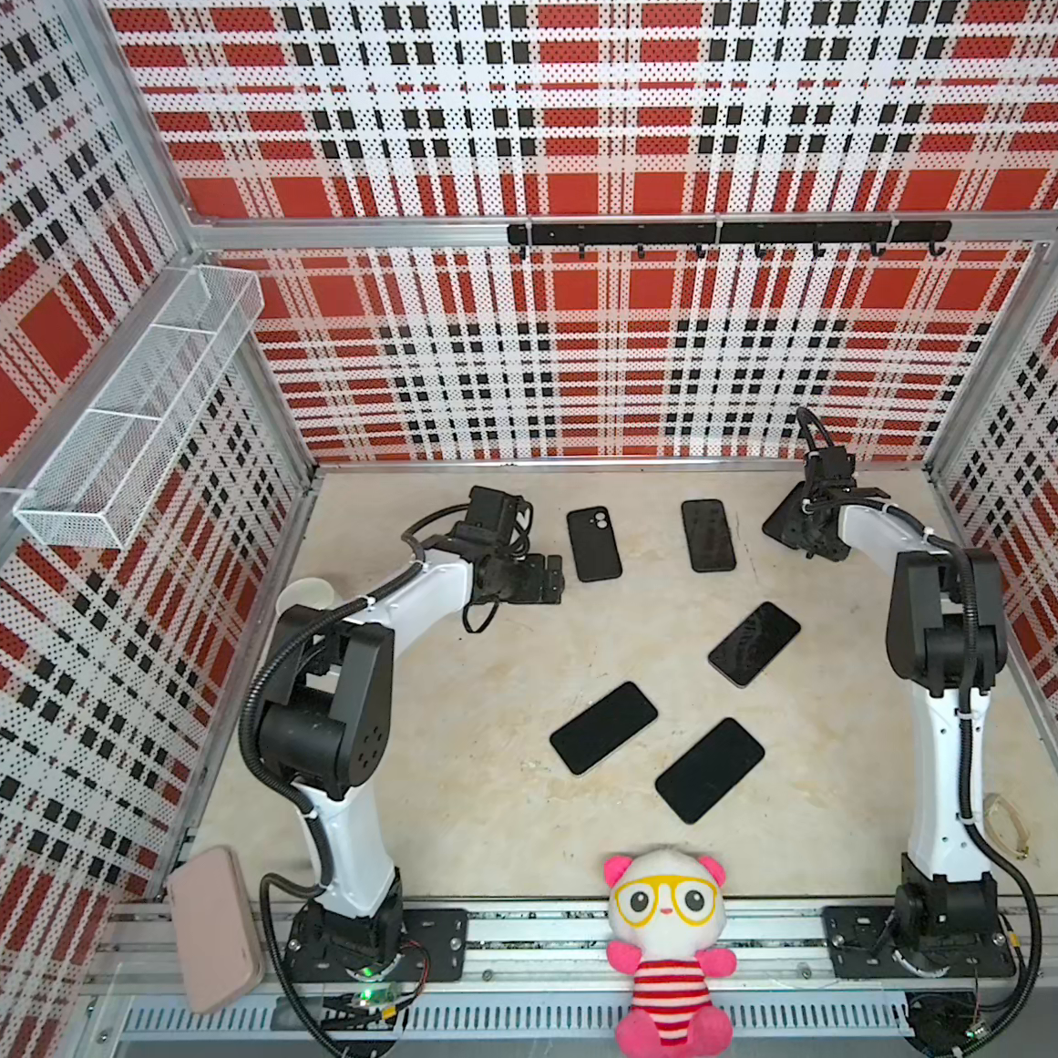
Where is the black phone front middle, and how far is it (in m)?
(625, 710), 0.930 m
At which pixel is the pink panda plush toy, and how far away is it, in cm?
(666, 909), 70.2 cm
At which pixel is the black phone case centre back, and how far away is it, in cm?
(597, 554), 110.0 cm
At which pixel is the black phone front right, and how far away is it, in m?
(725, 752), 0.895 m
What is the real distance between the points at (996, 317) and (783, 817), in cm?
82.0
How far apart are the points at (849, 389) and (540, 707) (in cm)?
75.1
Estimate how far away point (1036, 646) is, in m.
1.010
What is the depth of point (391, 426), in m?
1.220
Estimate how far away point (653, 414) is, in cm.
122.1
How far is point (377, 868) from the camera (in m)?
0.643
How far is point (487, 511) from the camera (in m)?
0.785
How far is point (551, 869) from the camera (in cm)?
80.0
